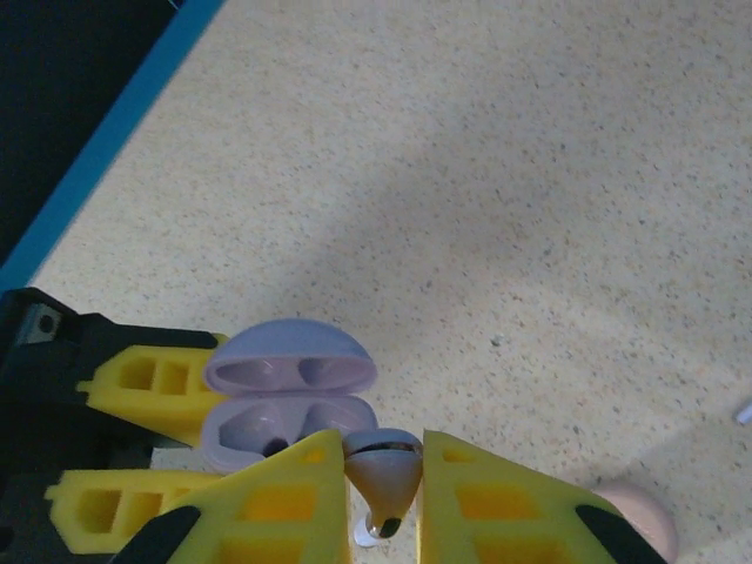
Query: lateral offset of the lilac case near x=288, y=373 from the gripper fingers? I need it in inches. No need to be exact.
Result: 1 inch left
